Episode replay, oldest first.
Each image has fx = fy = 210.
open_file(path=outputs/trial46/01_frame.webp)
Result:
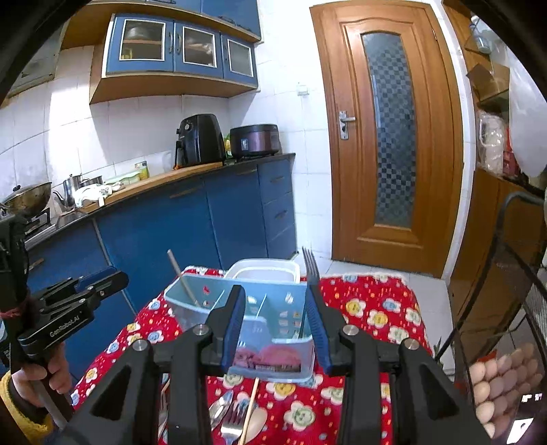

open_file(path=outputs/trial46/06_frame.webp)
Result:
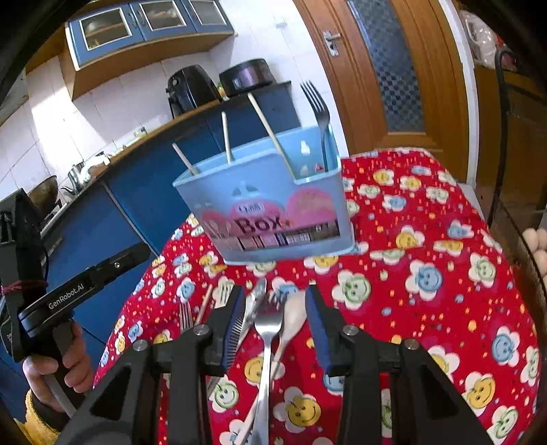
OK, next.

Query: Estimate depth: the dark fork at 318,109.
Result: Roughly 0.182 meters.
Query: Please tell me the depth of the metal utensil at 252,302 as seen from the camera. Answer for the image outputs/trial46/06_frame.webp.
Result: Roughly 0.216 meters.
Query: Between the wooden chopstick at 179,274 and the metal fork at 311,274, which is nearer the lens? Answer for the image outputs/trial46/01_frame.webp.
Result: The metal fork.
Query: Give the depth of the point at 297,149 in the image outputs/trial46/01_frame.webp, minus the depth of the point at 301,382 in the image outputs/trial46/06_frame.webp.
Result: 1.202 meters.
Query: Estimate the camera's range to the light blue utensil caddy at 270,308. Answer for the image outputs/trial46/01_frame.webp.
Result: Roughly 0.271 meters.
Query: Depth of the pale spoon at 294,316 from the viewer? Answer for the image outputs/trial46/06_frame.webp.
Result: Roughly 0.188 meters.
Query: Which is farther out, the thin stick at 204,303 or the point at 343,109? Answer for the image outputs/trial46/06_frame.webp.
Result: The point at 343,109.
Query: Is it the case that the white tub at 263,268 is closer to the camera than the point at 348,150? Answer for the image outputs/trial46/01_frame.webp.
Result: Yes.
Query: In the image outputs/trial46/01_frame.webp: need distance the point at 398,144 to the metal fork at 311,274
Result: Roughly 1.184 meters.
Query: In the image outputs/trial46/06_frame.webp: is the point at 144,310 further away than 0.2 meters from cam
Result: Yes.
